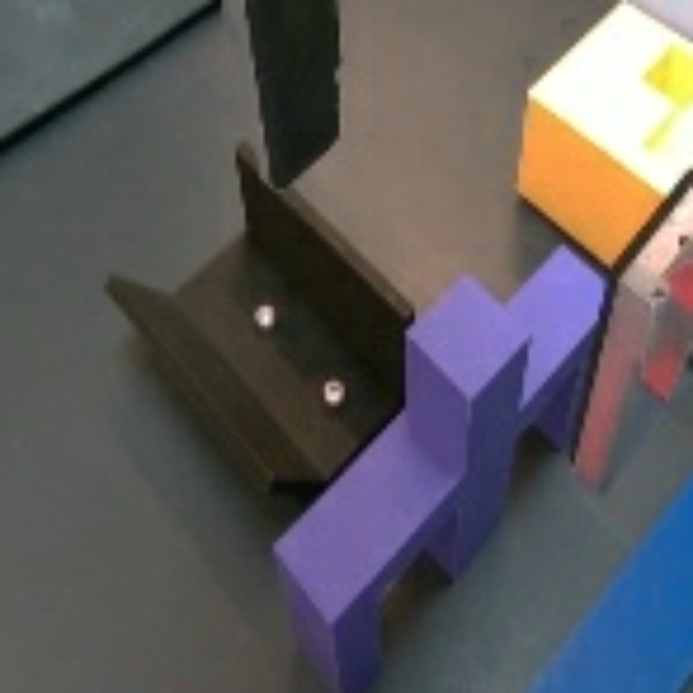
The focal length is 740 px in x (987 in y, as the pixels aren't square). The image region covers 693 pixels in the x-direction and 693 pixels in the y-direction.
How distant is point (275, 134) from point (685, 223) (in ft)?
0.304

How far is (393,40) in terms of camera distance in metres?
0.500

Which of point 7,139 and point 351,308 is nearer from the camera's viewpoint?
point 351,308

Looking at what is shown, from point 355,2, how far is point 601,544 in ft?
1.101

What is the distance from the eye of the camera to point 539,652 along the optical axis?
294mm

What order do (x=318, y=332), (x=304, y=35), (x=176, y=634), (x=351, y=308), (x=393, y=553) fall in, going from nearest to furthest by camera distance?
1. (x=304, y=35)
2. (x=393, y=553)
3. (x=176, y=634)
4. (x=351, y=308)
5. (x=318, y=332)

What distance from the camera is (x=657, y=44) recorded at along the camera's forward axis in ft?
1.296

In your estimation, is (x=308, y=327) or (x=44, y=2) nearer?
(x=308, y=327)

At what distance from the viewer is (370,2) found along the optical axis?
521mm

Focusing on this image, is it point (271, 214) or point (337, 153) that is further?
point (337, 153)

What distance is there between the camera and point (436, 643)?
0.981ft

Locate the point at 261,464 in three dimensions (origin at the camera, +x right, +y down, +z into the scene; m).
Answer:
(-0.034, 0.037, 0.303)

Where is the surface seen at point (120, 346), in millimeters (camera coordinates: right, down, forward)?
(-115, 1, 386)

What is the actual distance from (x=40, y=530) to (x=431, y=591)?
0.178 metres

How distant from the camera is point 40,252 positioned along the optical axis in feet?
1.386

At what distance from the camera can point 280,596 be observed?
1.030 feet

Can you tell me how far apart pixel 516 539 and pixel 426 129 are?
21.3 centimetres

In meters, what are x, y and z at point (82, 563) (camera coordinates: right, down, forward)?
(-0.116, 0.072, 0.328)

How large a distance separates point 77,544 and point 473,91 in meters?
0.306

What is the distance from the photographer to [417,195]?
1.404ft

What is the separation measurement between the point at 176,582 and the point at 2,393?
0.126 m

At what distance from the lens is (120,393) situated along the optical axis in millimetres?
372

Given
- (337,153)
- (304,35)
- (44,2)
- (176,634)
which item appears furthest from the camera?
(44,2)
